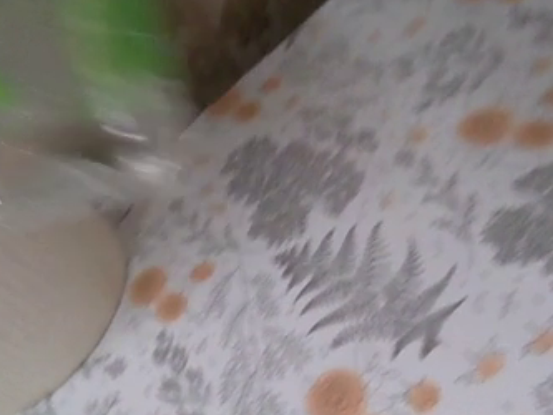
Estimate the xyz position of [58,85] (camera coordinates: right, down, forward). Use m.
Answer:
(-0.045, -0.025, 0.136)

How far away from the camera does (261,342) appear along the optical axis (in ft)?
1.53

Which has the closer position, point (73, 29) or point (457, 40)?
point (73, 29)

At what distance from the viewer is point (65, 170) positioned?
0.14 meters

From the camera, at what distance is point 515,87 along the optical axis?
1.684 ft

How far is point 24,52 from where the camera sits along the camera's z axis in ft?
0.43

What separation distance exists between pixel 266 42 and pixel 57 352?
435 mm

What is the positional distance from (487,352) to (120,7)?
1.069 feet

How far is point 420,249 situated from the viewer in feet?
1.50

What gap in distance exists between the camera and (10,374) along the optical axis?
18.85 inches

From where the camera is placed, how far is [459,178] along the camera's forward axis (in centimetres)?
48.1

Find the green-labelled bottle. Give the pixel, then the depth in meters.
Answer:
(53, 24), 0.131 meters

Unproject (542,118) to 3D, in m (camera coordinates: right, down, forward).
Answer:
(0.195, -0.065, 0.481)

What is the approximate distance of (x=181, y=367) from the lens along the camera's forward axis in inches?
19.04

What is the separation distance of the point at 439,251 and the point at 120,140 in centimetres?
34.0

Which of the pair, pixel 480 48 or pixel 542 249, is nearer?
pixel 542 249

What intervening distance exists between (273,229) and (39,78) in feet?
1.32

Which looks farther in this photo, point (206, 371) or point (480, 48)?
point (480, 48)
